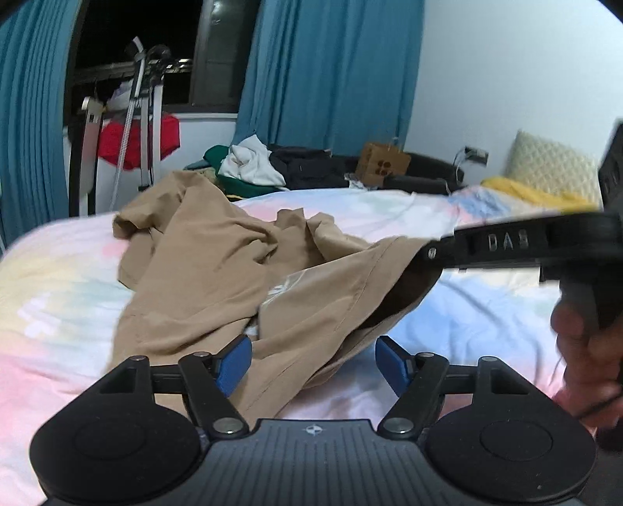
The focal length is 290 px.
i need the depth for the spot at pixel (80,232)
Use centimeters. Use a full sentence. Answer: The range from the camera to the spot at pixel (80,232) is 37.8 cm.
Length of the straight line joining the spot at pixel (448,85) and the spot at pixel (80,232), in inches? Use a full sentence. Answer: The real-world distance between the spot at pixel (448,85) and the spot at pixel (80,232) is approximately 88.0 in.
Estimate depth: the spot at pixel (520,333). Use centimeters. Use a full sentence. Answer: Looking through the camera, the spot at pixel (520,333) is about 31.5 cm away.
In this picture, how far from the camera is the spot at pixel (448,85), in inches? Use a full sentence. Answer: From the viewpoint of this photo, the spot at pixel (448,85) is 63.4 in away.
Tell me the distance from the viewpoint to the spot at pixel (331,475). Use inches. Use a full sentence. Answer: The distance between the lens and the spot at pixel (331,475) is 1.8 in.
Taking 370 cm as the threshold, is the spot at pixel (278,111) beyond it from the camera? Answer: No
